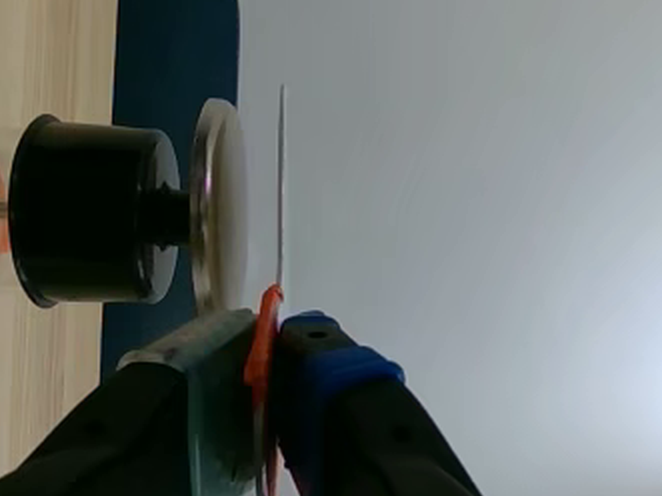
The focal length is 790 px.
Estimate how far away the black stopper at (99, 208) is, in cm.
15.4
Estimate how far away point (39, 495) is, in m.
0.08
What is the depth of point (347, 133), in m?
1.24
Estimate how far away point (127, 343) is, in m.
0.59
